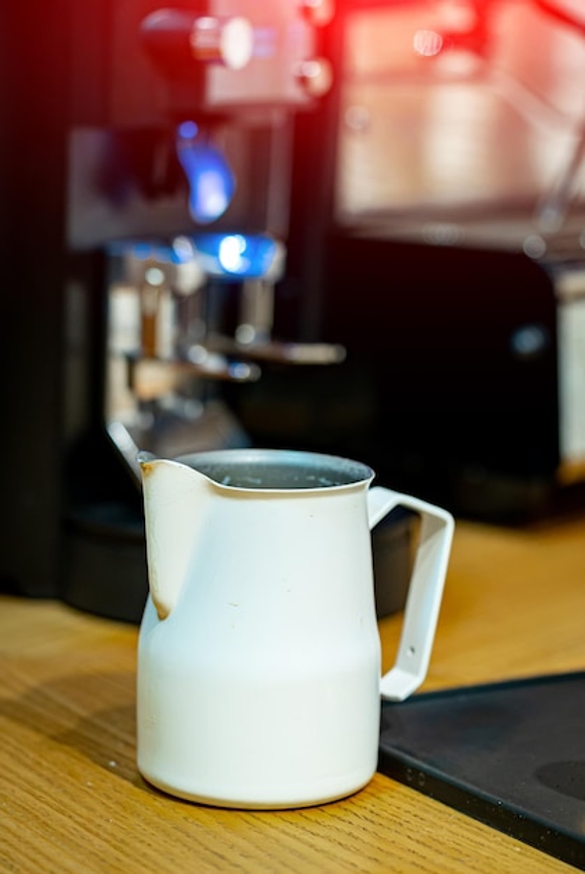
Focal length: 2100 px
The pitcher handle at (x=418, y=589) sits 0.738 m from the camera.
Looking at the surface at (x=56, y=547) and the pitcher rim at (x=288, y=461), the one further back is the surface at (x=56, y=547).
The range from the camera to the white milk pitcher at (x=271, y=626) is 0.678 m.
The distance from the camera to the pitcher spout at (x=171, y=525) comes out to 0.680 m.
The distance from the camera to the surface at (x=531, y=531) comes out to 1.086 m.
The pitcher rim at (x=288, y=461) lies at a distance from the pitcher handle at (x=418, y=589) of about 0.066 m.
